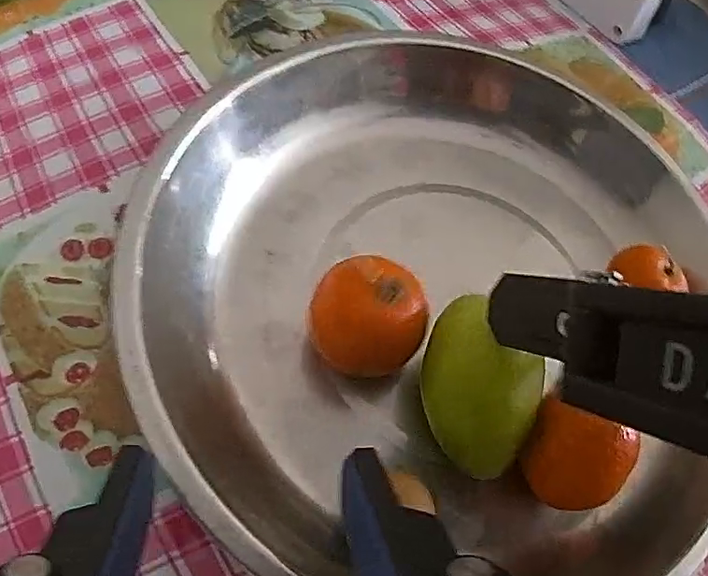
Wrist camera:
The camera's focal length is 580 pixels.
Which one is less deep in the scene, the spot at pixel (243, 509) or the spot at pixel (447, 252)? The spot at pixel (243, 509)
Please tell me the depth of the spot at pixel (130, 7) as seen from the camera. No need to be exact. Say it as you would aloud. Ten inches
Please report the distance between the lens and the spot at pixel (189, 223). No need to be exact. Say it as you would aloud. Seven inches
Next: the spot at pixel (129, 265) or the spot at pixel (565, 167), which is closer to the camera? The spot at pixel (129, 265)
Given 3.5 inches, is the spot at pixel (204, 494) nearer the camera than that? No
